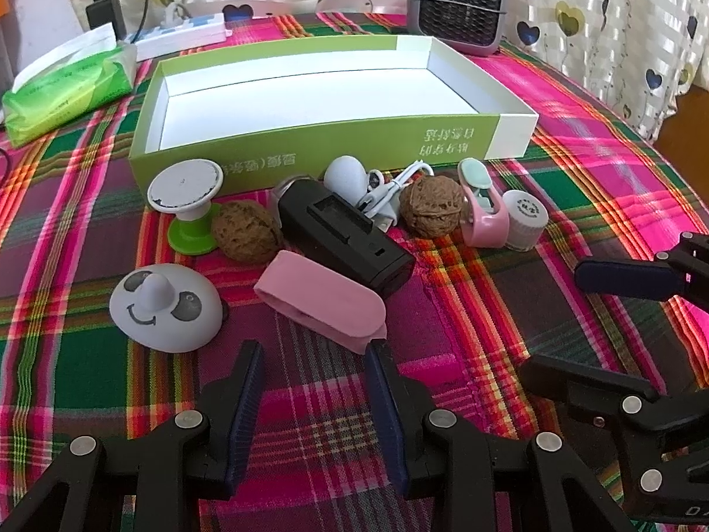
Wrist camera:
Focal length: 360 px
**Moving the pink-and-mint clip the greatest distance sideways to touch a side border, which border, left or right, would it touch?**
left

**Should the photographer's focus distance for the pink-and-mint clip be set nearer or farther compared with that for the grey heater?**
nearer

**With fake shallow focus locked on the nearest part of the scene, which of the grey heater or the pink-and-mint clip would look softer?**
the grey heater

